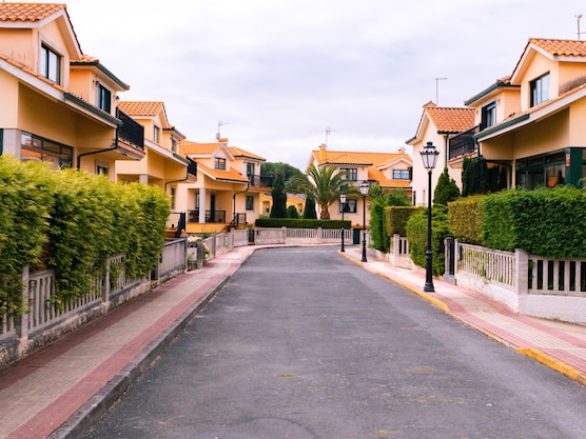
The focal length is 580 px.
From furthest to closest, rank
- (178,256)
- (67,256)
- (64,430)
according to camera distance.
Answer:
(178,256)
(67,256)
(64,430)

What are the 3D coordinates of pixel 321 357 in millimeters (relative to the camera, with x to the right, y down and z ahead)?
(413, 1965, 8284)

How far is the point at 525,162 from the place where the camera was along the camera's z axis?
77.1ft

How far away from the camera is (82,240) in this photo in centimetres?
914

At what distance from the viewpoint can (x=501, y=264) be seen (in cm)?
1414

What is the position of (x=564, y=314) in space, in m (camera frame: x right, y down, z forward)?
(5.87, 2.05, 12.52)

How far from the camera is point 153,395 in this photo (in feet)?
21.1

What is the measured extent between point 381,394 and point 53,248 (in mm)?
5227

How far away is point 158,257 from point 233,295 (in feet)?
7.75

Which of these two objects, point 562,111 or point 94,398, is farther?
point 562,111

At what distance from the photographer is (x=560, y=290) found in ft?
41.8

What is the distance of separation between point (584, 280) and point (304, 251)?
29935mm

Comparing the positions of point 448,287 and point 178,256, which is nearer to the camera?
point 448,287

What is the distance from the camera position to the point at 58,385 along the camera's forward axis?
20.6 feet

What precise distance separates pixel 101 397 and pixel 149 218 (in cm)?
883

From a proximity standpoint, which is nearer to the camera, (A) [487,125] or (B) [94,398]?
(B) [94,398]

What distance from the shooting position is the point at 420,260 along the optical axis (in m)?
22.4

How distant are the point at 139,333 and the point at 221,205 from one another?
47082 mm

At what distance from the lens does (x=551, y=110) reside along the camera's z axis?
1869cm

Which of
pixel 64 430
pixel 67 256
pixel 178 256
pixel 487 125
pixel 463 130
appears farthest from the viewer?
pixel 463 130

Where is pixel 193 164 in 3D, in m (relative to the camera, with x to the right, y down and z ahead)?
(-6.75, -3.71, 39.57)

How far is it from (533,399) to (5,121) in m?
14.1

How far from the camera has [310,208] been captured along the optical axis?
198 ft
